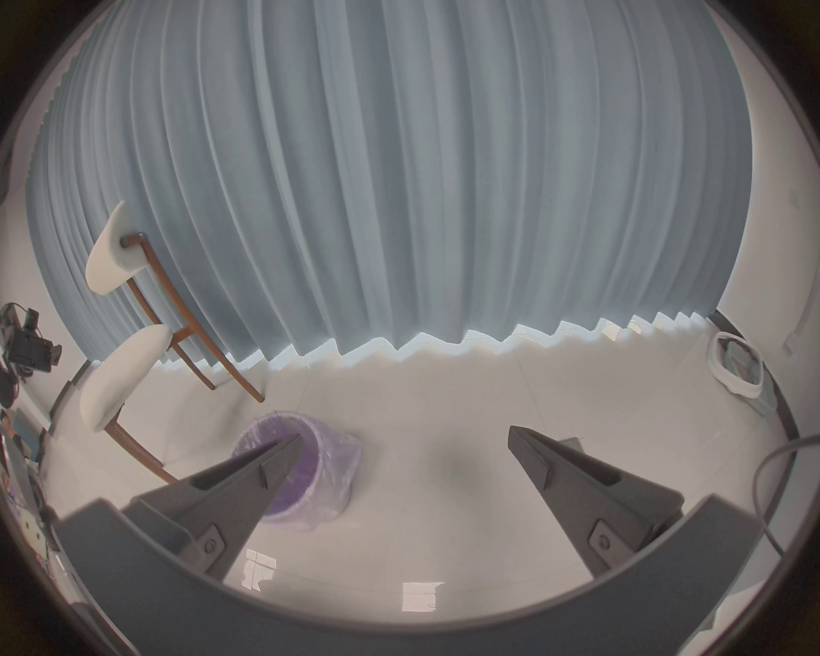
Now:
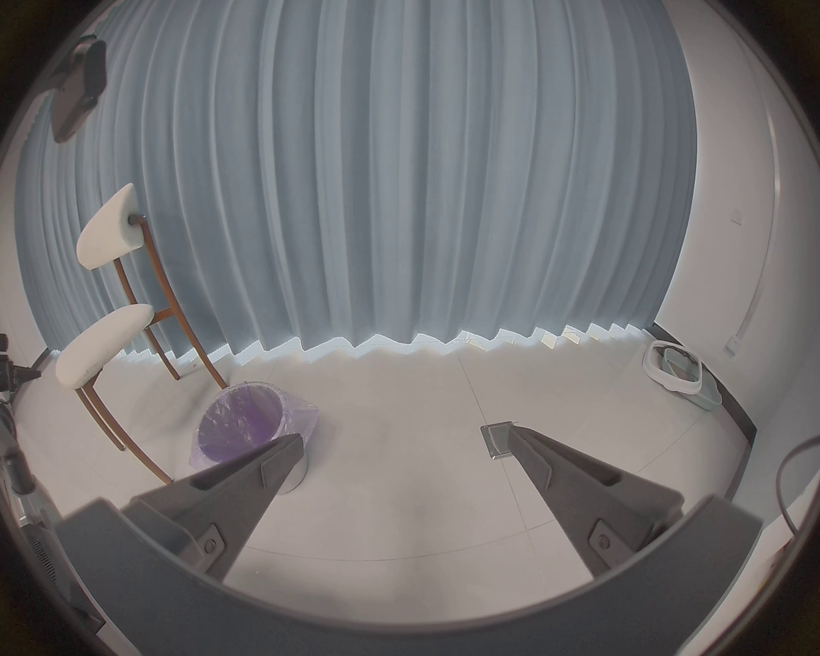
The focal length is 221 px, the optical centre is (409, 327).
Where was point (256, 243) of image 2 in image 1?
[275, 241]
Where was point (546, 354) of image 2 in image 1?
[609, 348]
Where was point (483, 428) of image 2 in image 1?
hidden
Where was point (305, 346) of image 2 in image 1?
[342, 350]
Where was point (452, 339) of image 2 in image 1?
[508, 335]
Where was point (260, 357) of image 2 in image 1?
[296, 362]
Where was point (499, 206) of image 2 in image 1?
[564, 176]
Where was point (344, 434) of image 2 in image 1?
[391, 455]
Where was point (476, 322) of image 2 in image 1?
[535, 315]
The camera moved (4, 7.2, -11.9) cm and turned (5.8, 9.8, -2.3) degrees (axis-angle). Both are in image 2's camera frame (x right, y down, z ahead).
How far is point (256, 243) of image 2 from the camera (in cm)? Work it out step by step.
In image 1: (275, 241)
Lens distortion: too large to triangulate
Depth ≈ 67.4 cm
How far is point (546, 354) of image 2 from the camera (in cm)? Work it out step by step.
In image 1: (609, 348)
Lens distortion: too large to triangulate
Depth ≈ 87.5 cm
